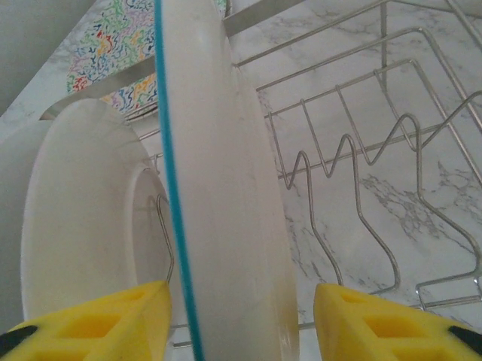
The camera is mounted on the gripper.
What's the planar correction from the current tool axis to the multicolour plate at (114, 45) in m? No need to be exact. Use signs: + is right and up.
-0.19, 0.08
If the gripper moves 0.7 m in the direction it points, is it still short of the multicolour plate at (114, 45), or not? Return a boolean.
false
